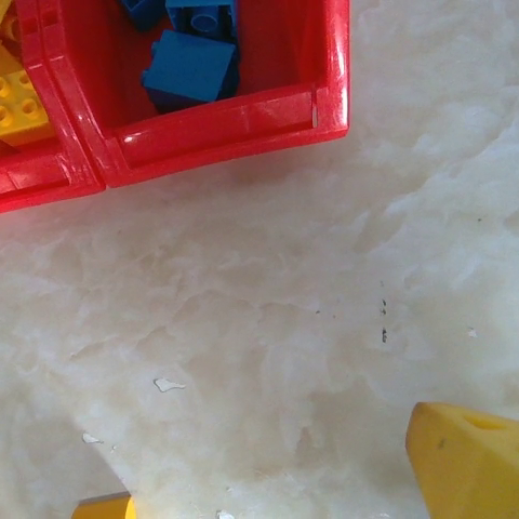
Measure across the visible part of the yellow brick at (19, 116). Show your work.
True size ≈ 3.5 cm
Edges: (7, 75), (27, 143)
Size in pixels = √((27 − 7)² + (143 − 75)²) = 71 px
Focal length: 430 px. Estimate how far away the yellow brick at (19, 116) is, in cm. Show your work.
Depth = focal length × true size / size in pixels = 430 × 3.5 / 71 = 21.2 cm
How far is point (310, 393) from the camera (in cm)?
21.2
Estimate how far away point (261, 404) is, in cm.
21.6
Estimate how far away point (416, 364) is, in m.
0.204
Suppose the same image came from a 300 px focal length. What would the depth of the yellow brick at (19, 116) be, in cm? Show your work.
Depth = focal length × true size / size in pixels = 300 × 3.5 / 71 = 14.8 cm
